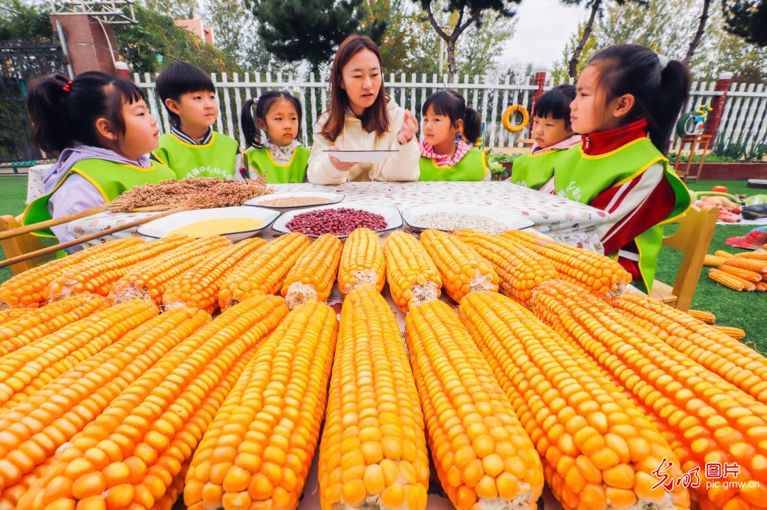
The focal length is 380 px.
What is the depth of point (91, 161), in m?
0.947
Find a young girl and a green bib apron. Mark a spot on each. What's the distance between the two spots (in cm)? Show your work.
Young girl: pixel (627, 152), depth ≈ 96.8 cm
Green bib apron: pixel (100, 180), depth ≈ 94.4 cm
Offset in the image plane ≈ 131.6 cm
Depth offset = 96.8 - 94.4 = 2.4 cm
Distance = √(offset in the image plane² + depth offset²) = √(131.6² + 2.4²) = 131.6 cm
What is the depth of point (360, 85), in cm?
123.3
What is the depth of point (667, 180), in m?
0.918
